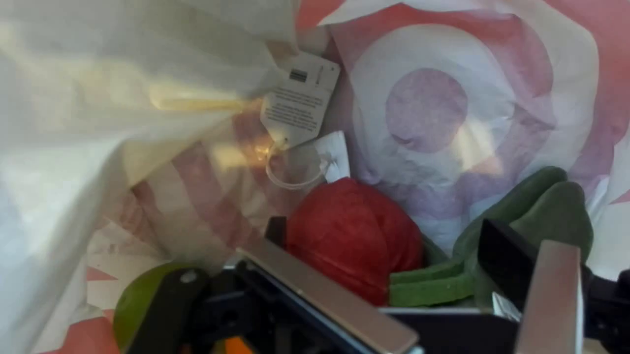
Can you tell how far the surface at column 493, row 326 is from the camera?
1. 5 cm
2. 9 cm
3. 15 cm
2
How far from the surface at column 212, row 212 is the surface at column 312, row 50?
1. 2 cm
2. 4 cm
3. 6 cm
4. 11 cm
4
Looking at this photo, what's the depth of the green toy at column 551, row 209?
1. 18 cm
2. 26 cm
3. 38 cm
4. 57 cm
1
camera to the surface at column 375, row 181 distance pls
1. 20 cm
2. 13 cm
1
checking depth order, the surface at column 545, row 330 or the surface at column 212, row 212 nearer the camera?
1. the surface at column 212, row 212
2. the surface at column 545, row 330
2
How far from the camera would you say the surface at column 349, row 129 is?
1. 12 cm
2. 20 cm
2
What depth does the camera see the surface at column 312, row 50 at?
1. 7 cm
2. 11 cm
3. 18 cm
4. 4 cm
3
